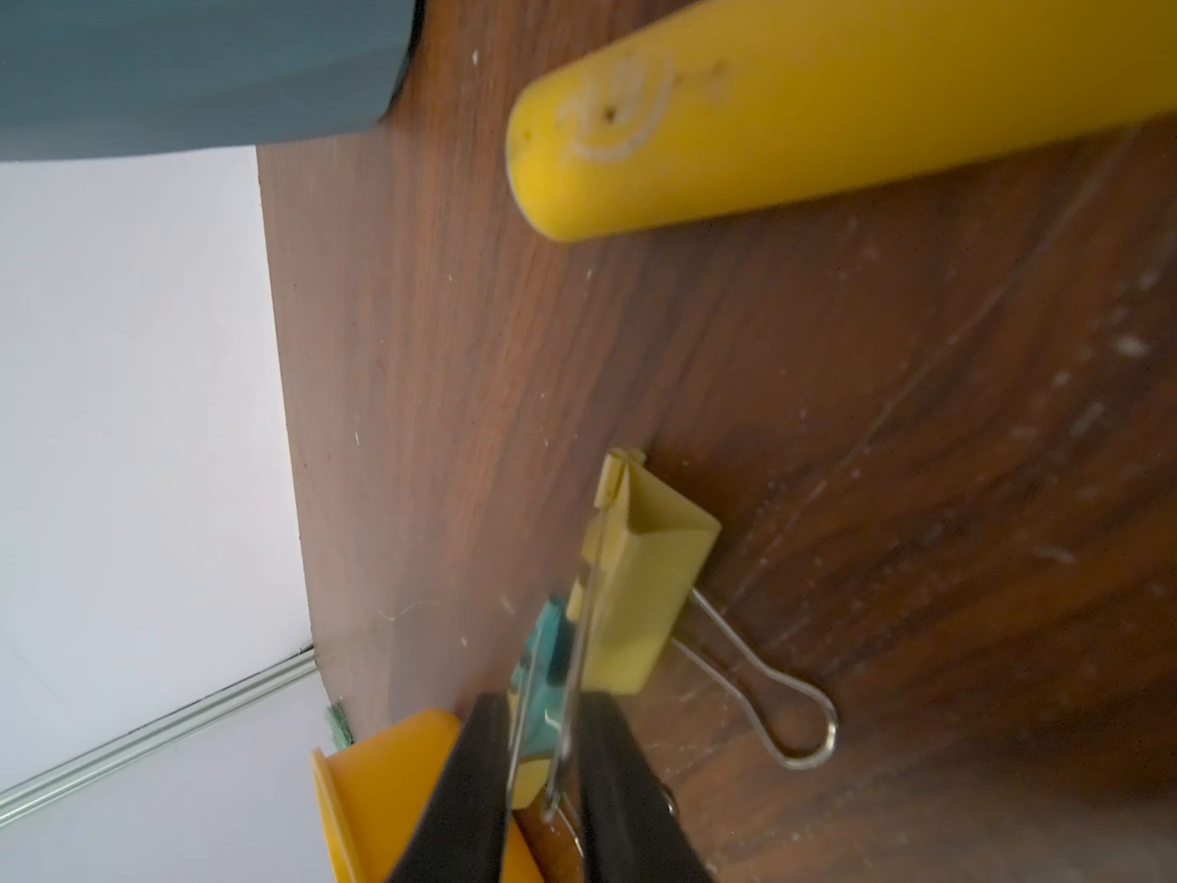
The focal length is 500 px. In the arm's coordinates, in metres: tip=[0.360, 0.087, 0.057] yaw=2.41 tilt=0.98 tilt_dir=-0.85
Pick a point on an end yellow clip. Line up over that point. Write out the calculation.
End yellow clip: at (650, 584)
Spot straight below the gripper: (629, 658)
Gap right in the picture: about 0.003 m
Gap up in the picture: about 0.019 m
Picture right, in the arm's axes = (cos(yaw), sin(yaw)) = (cos(2.41), sin(2.41)) = (-0.744, 0.668)
Picture up, in the arm's axes = (-sin(yaw), cos(yaw)) = (-0.668, -0.744)
Move = gap right * picture right + gap up * picture up = 0.003 * (-0.744, 0.668) + 0.019 * (-0.668, -0.744) = (-0.015, -0.012) m
New position = tip + move = (0.360, 0.087) + (-0.015, -0.012) = (0.345, 0.075) m
Length of the move = sqrt((-0.015)^2 + (-0.012)^2) = 0.019 m
Lined up already (within 0.02 m)? 0.019 < 0.02, so yes
